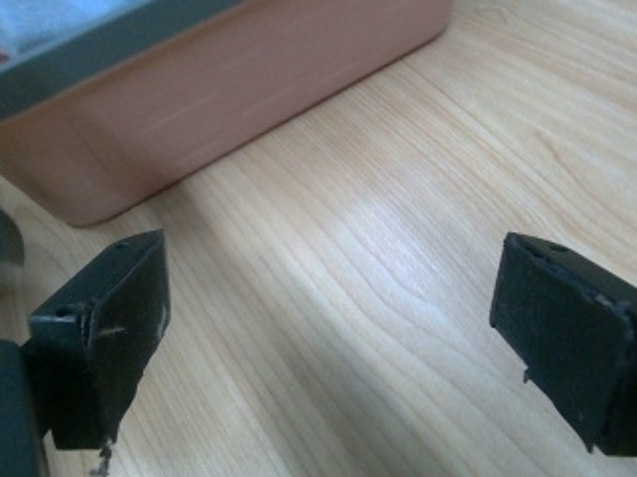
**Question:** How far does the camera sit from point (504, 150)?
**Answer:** Maybe 7.9 inches.

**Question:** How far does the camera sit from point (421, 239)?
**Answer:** Maybe 7.1 inches.

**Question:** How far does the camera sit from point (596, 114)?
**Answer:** Maybe 8.1 inches.

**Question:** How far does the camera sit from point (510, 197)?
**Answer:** Maybe 7.4 inches.

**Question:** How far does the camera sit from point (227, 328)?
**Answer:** Maybe 6.7 inches.

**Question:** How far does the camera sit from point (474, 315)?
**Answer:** Maybe 6.4 inches.

